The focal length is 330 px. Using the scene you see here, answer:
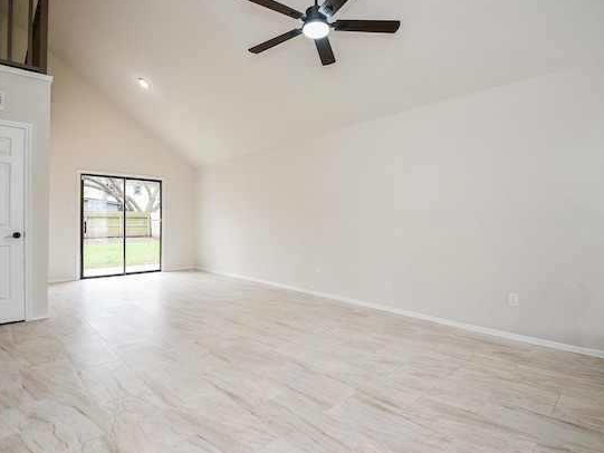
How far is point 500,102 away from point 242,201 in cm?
478

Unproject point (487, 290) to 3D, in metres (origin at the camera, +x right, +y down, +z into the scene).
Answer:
(2.01, 0.70, 3.50)

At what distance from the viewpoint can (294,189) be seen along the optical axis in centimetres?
565

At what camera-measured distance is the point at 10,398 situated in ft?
7.02

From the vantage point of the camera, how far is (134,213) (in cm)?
725

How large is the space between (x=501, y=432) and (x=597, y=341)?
1.84m

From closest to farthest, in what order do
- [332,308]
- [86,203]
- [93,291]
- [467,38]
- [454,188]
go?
[467,38] → [454,188] → [332,308] → [93,291] → [86,203]

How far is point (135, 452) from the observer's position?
1.65 meters

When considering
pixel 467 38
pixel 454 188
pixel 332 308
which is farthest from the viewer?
pixel 332 308

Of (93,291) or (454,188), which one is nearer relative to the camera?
(454,188)

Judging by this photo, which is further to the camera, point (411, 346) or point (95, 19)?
point (95, 19)

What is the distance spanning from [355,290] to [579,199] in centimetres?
277

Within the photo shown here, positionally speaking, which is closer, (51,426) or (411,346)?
(51,426)

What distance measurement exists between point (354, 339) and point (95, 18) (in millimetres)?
5758

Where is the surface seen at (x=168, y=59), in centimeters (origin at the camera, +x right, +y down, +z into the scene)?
(-202, -251, 495)

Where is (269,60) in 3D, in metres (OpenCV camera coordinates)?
(-0.41, -2.11, 4.17)

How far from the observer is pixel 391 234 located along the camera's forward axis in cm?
430

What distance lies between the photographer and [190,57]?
15.4 ft

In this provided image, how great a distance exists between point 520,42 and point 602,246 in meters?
1.97

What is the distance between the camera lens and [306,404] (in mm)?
2116

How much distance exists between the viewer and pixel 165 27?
14.4ft

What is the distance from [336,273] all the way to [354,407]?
2949 millimetres

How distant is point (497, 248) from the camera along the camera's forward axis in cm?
344
